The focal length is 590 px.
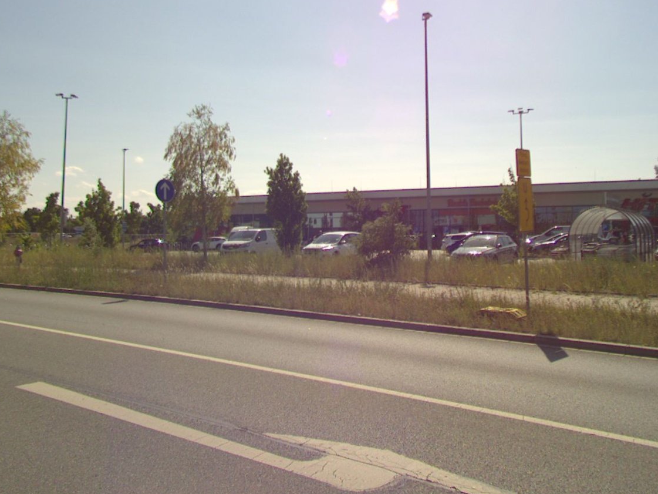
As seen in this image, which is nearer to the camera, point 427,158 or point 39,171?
point 427,158

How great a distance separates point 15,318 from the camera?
10018 mm

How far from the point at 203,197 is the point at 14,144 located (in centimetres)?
1598

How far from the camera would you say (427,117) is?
24.4 metres

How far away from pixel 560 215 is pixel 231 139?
4868 cm

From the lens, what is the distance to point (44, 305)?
12195 mm

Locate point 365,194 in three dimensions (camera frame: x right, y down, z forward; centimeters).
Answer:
(411, -578, 6589)

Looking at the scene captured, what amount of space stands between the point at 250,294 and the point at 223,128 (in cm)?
1311

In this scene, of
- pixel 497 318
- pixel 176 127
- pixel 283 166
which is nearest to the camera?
pixel 497 318

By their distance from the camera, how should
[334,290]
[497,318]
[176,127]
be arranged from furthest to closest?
[176,127]
[334,290]
[497,318]

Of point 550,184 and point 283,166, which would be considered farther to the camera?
point 550,184

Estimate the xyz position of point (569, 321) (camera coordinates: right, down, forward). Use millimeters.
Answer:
(3507, 1047, 8808)

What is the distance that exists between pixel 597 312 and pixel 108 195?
101 feet

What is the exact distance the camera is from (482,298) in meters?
11.6

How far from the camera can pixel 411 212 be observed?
68.6 m

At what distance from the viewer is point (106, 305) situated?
1231 cm

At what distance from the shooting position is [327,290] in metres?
13.1

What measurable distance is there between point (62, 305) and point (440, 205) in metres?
58.9

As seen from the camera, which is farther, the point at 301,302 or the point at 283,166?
the point at 283,166

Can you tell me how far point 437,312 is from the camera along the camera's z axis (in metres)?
10.8

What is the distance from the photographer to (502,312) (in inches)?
390

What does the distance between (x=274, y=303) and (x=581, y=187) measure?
53.6 metres

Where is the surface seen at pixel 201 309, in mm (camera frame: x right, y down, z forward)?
(-2540, 1201, 11561)
